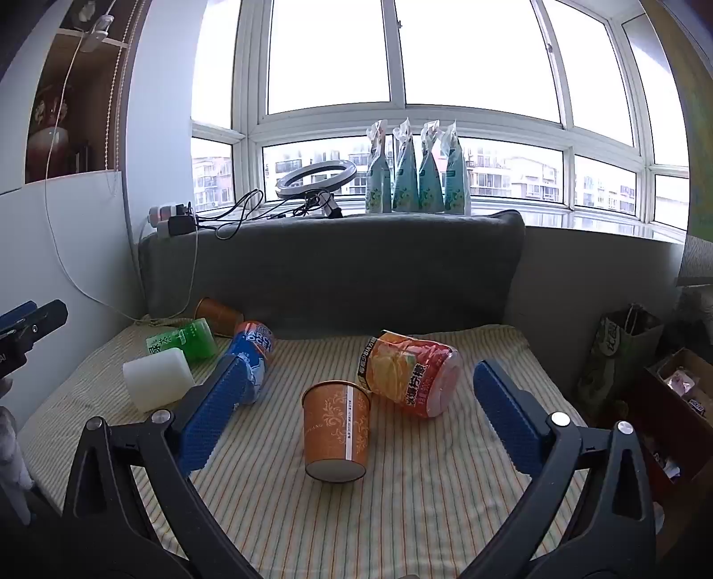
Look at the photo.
true distance the spot at x=427, y=240 to the spot at x=392, y=108:
90 centimetres
sensor-to-orange paper cup at pixel x=337, y=434 distance:
20 centimetres
more distant: the spot at x=428, y=357 or the spot at x=576, y=296:
the spot at x=576, y=296
